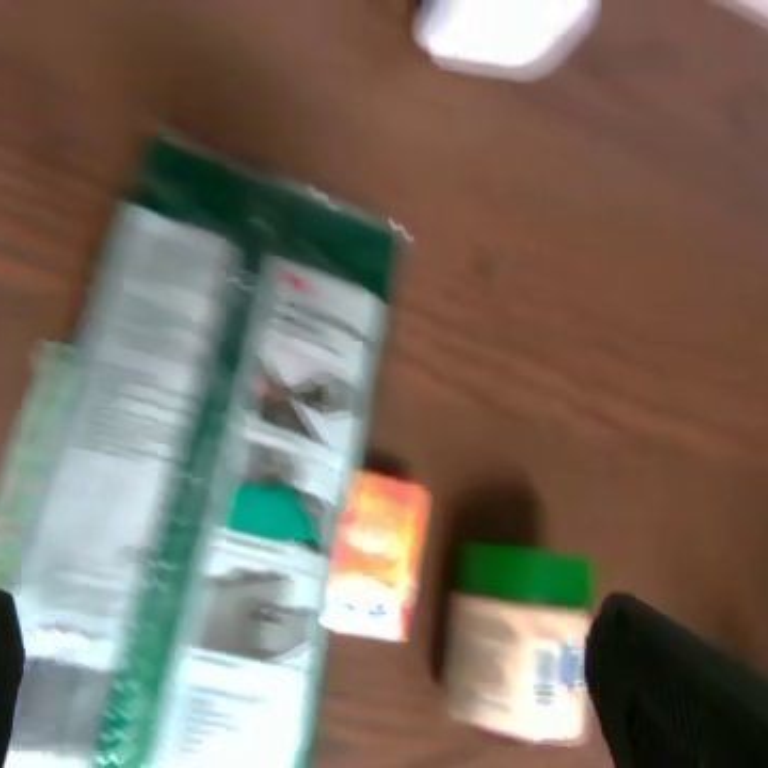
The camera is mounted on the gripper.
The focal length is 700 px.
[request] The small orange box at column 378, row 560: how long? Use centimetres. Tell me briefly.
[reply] It measures roughly 7.3 centimeters.
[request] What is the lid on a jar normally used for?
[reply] It closes the jar and keeps its contents inside.
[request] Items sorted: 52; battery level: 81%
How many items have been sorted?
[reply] 52 items have been sorted.
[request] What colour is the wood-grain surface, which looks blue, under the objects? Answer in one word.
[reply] Brown
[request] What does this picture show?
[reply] A blurry view of a brown wood-grain surface holding a long green and white package, a small orange box, a jar and a white object, with dark gripper parts at the edges.
